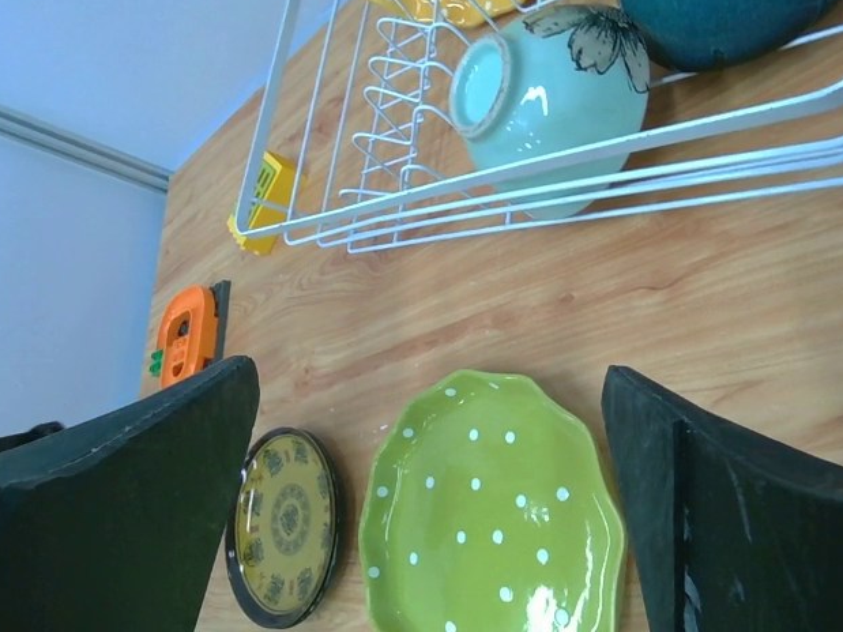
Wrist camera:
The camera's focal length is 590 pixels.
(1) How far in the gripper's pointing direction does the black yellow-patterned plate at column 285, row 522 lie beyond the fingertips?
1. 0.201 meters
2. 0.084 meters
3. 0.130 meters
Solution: 2.
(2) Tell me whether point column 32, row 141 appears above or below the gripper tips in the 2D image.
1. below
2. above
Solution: 2.
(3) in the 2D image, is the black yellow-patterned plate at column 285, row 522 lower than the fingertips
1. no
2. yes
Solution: 2.
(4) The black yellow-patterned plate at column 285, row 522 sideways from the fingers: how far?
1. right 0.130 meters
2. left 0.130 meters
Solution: 2.
